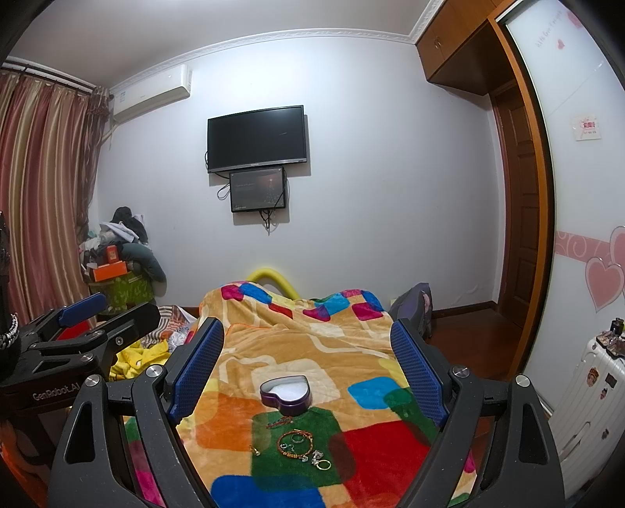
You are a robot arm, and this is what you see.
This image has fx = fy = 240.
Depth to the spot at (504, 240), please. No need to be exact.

158 cm.

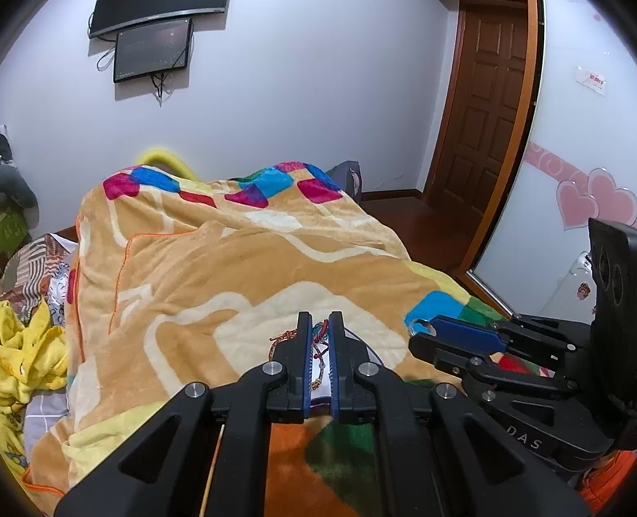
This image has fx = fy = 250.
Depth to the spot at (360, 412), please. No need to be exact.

7 cm.

